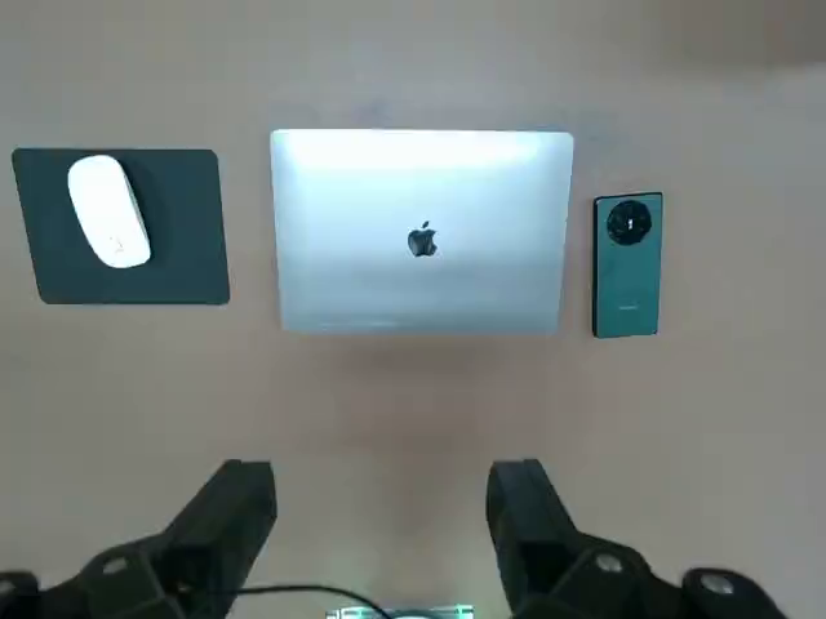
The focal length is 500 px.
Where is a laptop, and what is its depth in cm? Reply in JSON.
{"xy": [425, 277], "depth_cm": 54.0}
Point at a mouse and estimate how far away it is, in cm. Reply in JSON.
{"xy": [112, 214], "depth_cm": 50.1}
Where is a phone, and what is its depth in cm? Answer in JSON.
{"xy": [630, 292], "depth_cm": 55.1}
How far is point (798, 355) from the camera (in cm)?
58.5
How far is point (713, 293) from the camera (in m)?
0.56
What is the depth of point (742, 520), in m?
0.65
